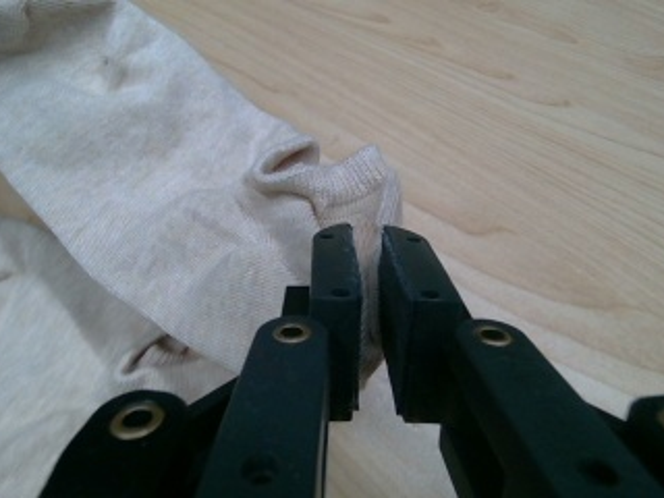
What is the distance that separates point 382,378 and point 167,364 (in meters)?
0.069

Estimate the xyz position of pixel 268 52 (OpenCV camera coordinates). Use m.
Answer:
(-0.036, -0.111, 0.253)

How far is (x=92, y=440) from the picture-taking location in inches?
2.13

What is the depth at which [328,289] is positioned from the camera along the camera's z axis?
7.8 centimetres

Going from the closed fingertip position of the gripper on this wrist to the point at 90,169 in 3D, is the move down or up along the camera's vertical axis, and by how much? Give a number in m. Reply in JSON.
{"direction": "up", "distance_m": 0.031}

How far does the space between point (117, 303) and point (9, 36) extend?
9.2cm

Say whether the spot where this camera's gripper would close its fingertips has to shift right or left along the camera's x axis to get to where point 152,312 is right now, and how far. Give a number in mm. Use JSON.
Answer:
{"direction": "left", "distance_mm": 52}

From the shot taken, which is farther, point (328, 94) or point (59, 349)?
point (328, 94)

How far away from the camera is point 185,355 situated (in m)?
0.132

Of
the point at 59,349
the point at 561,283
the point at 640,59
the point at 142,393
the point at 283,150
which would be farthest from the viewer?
the point at 640,59

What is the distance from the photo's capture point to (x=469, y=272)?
17.5cm

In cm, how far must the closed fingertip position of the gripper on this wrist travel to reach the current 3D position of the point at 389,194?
2.2

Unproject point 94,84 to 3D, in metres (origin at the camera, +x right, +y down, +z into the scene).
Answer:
(-0.081, -0.056, 0.152)

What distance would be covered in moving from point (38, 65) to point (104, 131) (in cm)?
3.9

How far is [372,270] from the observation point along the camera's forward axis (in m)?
0.104

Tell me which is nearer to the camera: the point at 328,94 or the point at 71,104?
the point at 71,104

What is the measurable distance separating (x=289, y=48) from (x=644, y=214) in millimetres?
197

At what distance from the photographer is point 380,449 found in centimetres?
13.9

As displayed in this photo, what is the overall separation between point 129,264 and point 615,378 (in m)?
0.158

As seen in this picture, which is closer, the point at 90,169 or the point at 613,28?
the point at 90,169

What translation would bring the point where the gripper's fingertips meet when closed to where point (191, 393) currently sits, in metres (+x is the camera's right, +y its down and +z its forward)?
(-0.046, 0.032, 0.008)

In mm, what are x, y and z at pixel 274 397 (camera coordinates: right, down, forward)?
(-7, 19, 57)

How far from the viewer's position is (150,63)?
0.505 feet

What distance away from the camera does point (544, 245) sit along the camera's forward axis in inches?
7.18

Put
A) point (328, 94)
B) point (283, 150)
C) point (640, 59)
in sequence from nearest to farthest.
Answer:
point (283, 150) → point (328, 94) → point (640, 59)

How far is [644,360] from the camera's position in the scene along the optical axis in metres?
0.156
